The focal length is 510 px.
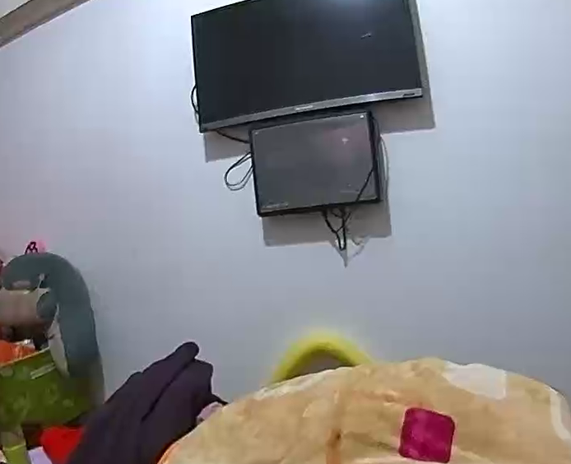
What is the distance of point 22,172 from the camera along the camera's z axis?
2.002 m

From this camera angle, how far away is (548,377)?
1429mm

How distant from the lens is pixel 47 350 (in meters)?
1.709

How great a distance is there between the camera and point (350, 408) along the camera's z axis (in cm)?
79.5

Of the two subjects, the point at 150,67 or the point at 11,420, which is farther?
the point at 150,67

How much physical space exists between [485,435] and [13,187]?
2.076 meters

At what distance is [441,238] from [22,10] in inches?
77.52

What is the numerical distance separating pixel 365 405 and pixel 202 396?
1.398ft

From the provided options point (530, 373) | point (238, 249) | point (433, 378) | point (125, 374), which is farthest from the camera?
point (125, 374)

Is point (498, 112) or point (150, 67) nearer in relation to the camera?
point (498, 112)

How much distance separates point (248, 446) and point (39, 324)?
4.224 ft

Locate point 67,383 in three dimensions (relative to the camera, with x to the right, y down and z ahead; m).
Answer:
(-0.835, 0.533, 1.734)

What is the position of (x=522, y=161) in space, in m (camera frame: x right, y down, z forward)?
(0.716, -0.243, 1.442)

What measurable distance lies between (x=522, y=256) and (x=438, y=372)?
2.621ft

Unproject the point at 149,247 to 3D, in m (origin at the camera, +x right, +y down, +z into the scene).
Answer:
(-0.497, 0.043, 1.823)

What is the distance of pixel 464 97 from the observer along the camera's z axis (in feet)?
4.887

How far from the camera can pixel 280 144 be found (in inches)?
62.35

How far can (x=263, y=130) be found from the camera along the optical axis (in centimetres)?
160.2

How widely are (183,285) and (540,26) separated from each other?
1503mm

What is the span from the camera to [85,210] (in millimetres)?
1902

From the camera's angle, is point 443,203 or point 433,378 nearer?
point 433,378

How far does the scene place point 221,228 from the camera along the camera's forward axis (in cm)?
173.8

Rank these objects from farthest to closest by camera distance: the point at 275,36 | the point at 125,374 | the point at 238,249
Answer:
1. the point at 125,374
2. the point at 238,249
3. the point at 275,36
